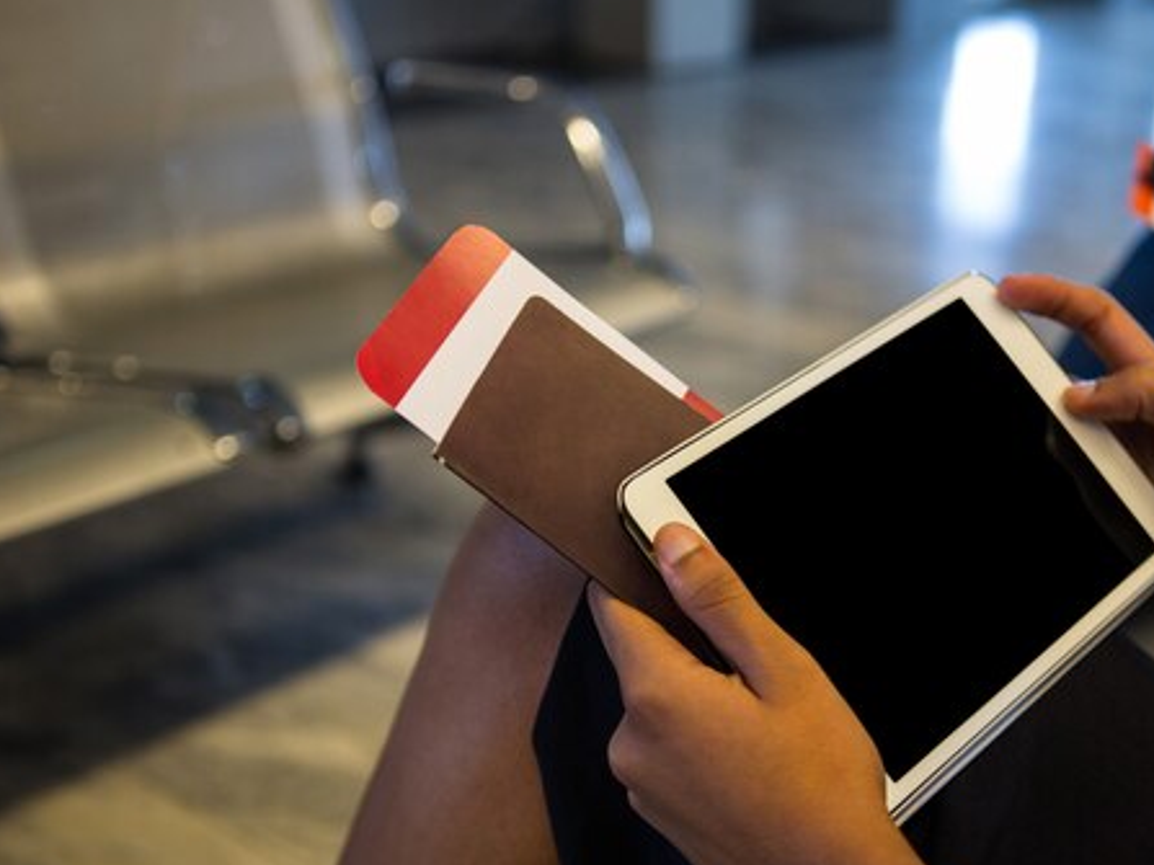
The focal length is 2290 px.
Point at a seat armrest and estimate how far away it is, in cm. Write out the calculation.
Location: (574, 125)
Endpoints: (396, 60), (651, 218)
Size in the image = √((651 − 396)² + (218 − 60)²) = 300 px
Actual size ≈ 22.6 cm
Depth = focal length × actual size / size in the image = 2290 × 22.6 / 300 = 172.5 cm
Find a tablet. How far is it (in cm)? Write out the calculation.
Location: (925, 525)
Endpoints: (718, 422), (1116, 623)
Size in the image = √((1116 − 718)² + (623 − 422)²) = 446 px
Actual size ≈ 15.9 cm
Depth = focal length × actual size / size in the image = 2290 × 15.9 / 446 = 81.6 cm
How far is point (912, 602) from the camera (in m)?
0.81
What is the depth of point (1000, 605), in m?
0.82
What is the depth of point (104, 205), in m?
1.62
